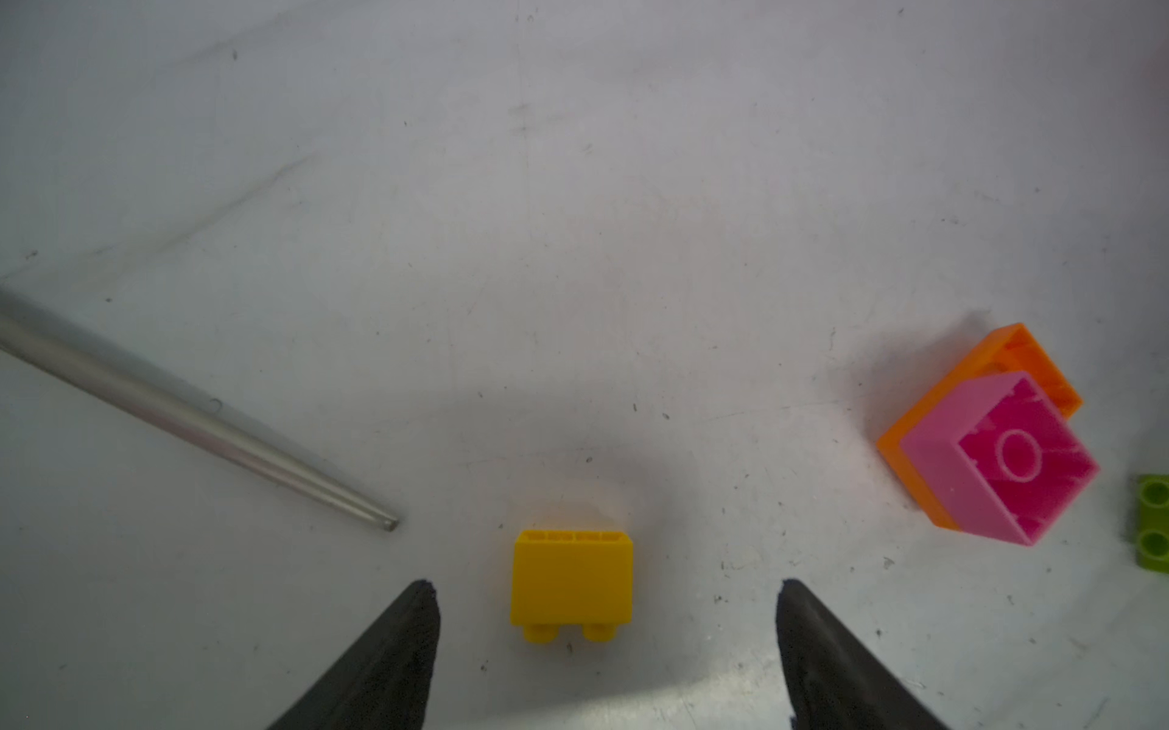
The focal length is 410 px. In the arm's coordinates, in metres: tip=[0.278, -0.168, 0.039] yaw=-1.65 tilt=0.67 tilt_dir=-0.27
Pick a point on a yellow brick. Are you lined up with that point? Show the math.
Yellow brick: at (571, 581)
Where the gripper would land if it went straight down: (600, 585)
Gap right in the image ≈ -0.007 m
Gap up in the image ≈ 0.001 m
Image right, in the arm's axes = (cos(yaw), sin(yaw)) = (cos(-1.65), sin(-1.65)) = (-0.079, -0.997)
Image up, in the arm's axes = (-sin(yaw), cos(yaw)) = (0.997, -0.079)
Move = gap right · image right + gap up · image up = -0.007 · (-0.079, -0.997) + 0.001 · (0.997, -0.079) = (0.002, 0.007) m
New position = tip + move = (0.278, -0.168) + (0.002, 0.007) = (0.280, -0.161) m
Distance to move = √(0.002² + 0.007²) = 0.007 m
Lined up (within 0.02 m)? 0.007 < 0.02, so yes
